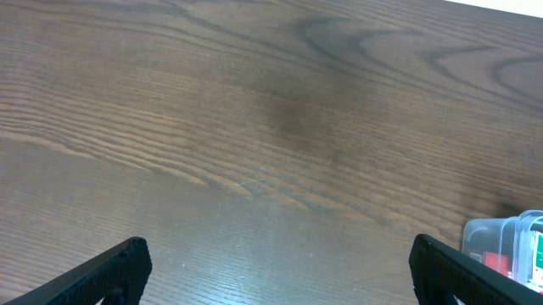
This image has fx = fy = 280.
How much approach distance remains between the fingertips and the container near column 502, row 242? 15cm
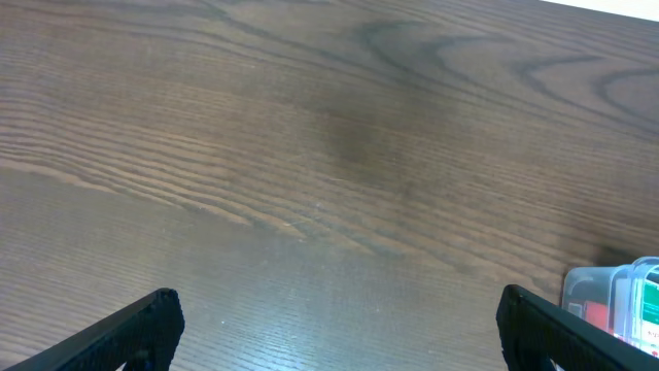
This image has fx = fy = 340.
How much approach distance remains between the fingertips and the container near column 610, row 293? 15cm
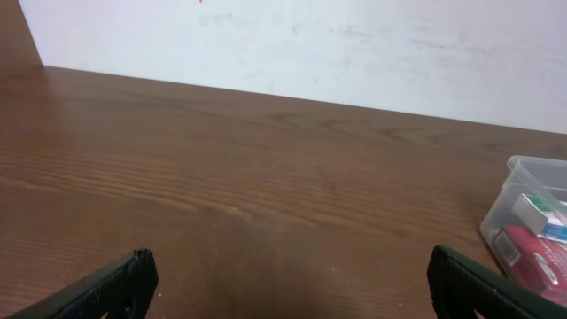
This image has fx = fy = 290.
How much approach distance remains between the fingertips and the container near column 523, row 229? 16cm
